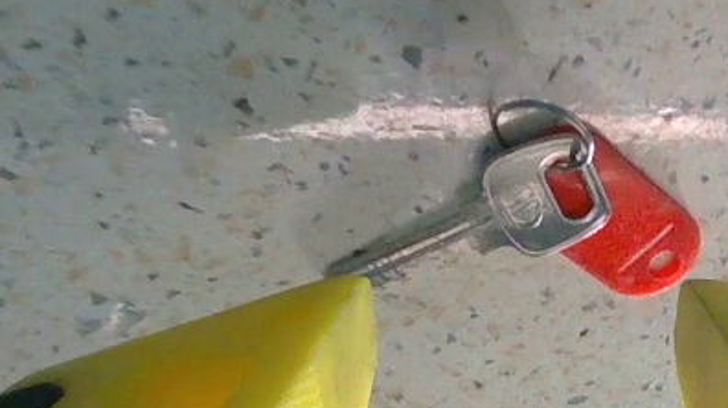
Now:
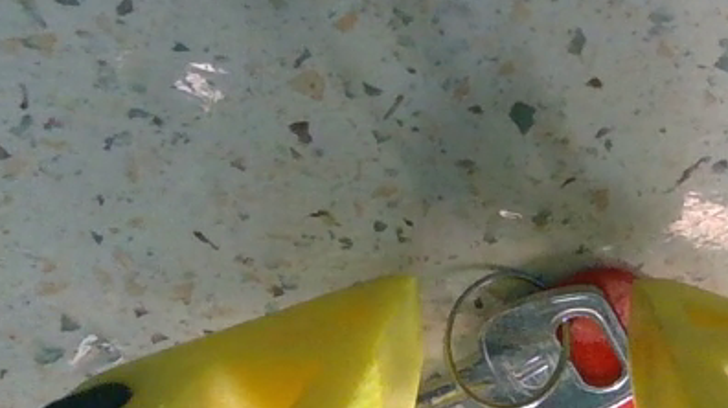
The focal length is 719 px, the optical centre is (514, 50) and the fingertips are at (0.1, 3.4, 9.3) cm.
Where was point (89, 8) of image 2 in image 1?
[50, 47]
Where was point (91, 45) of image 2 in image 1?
[59, 75]
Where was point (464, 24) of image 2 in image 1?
out of view
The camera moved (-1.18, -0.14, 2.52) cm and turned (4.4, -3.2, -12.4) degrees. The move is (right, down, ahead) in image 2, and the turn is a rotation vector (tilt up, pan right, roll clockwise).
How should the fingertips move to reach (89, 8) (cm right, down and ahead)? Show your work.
In image 1: (50, 47)
Lens distortion: small, but the parallax is too slight for a reliable depth
Depth by eye ≈ 8.2 cm
Right of the camera = (x - centre x) · depth / focal length = (89 - 514) · 8.2 / 719 = -4.8 cm
Down from the camera = (y - centre y) · depth / focal length = (8 - 50) · 8.2 / 719 = -0.5 cm
From the fingertips = (right, down, depth) - fingertips = (-4.8, -0.5, 8.2) - (0.1, 3.4, 9.3) = (-4.9, -3.9, -1.1) cm
Would closing now pinch that exact spot? no
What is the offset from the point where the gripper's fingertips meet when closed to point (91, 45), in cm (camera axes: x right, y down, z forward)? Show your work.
In image 1: (59, 75)
Lens distortion: small
Corrected for the turn = (59, 75) rotated by (-4.4, 3.2, 12.4) degrees = (112, 37)
Disparity in x = 112 - 91 = 21 px
Pixels from centre = 112 - 514 = -402 px
Depth = (focal length · move right - pixels from centre · move ahead) / disparity = (719 · (-1.18) - (-402) · 2.52) / 21 = (-848.42 - (-1013.04)) / 21 = 164.62 / 21 = 7.8 cm
Right of the camera = (x - centre x) · depth / focal length = (91 - 514) · 7.8 / 719 = -4.6 cm
Down from the camera = (y - centre y) · depth / focal length = (45 - 50) · 7.8 / 719 = -0.1 cm
From the fingertips = (right, down, depth) - fingertips = (-4.6, -0.1, 7.8) - (0.1, 3.4, 9.3) = (-4.7, -3.5, -1.5) cm
Would closing now pinch that exact spot? no
